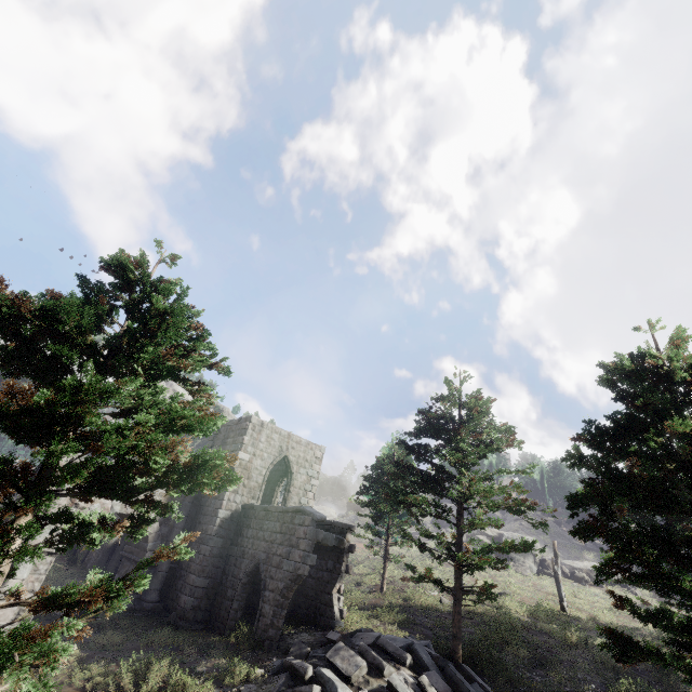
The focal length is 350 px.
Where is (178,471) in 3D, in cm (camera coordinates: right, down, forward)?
(-306, 231, 634)

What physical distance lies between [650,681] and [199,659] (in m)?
18.0

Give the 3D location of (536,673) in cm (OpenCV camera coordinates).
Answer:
(713, 1222, 1293)

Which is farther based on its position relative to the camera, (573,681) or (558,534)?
(558,534)

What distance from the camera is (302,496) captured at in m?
21.1

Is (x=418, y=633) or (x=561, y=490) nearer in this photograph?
(x=418, y=633)

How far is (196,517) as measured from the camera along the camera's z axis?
61.4 feet

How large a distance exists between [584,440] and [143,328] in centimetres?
1048

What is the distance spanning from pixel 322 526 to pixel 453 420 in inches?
349

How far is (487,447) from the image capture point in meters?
15.5

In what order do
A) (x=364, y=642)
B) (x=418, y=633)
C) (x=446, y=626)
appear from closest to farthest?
(x=364, y=642) < (x=418, y=633) < (x=446, y=626)

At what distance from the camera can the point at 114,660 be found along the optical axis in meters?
11.7

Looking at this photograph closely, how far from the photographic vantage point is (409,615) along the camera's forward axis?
17.8 meters

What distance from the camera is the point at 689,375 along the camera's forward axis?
7238mm

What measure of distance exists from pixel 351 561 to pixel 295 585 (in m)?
20.7

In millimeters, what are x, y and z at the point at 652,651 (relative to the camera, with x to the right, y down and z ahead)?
(5458, 5438, 6160)

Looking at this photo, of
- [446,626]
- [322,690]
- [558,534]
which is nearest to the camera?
[322,690]

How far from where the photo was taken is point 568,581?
35969 millimetres

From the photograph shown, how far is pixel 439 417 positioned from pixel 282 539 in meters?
8.73

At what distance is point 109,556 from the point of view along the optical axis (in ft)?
73.8

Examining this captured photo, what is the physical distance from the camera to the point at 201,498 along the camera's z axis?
19297mm

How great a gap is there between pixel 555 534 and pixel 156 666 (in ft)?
222

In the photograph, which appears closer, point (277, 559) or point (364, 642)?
point (364, 642)
